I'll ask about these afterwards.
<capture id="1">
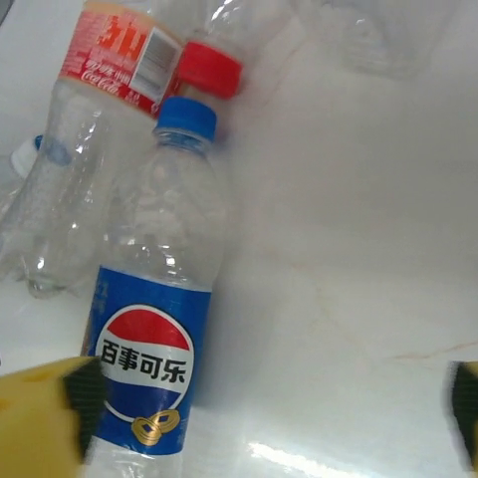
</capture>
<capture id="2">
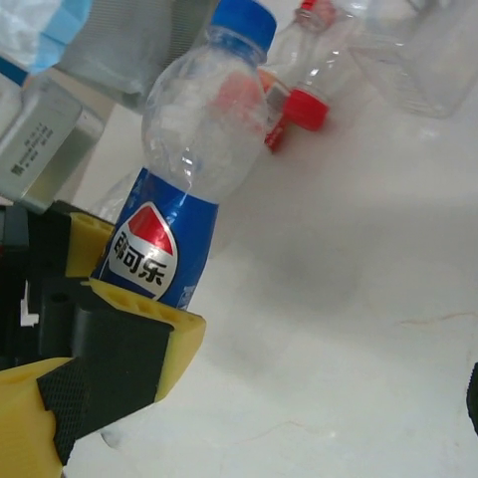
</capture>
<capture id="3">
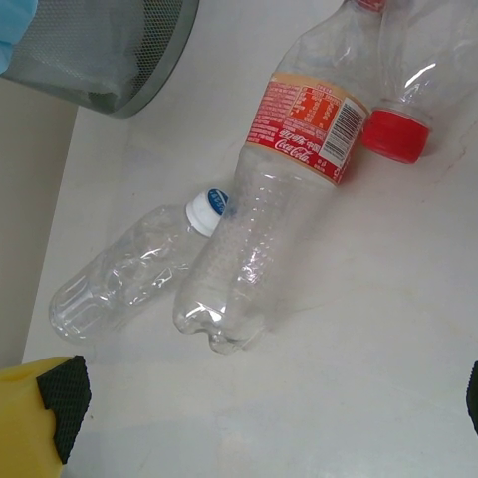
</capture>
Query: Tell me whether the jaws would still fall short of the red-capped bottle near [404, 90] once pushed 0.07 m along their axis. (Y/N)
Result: Y
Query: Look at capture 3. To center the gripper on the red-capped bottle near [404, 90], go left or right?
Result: right
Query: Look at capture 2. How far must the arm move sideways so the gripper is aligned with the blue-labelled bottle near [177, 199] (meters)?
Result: left by 0.046
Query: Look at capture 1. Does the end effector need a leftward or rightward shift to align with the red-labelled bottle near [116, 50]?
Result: left
